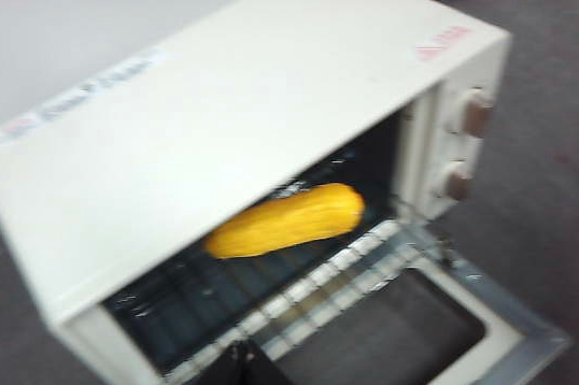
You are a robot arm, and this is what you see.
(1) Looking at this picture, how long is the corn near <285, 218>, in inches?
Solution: 5.2 in
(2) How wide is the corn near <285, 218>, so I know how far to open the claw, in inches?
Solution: 1.5 in
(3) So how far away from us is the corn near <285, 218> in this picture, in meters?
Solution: 0.382 m
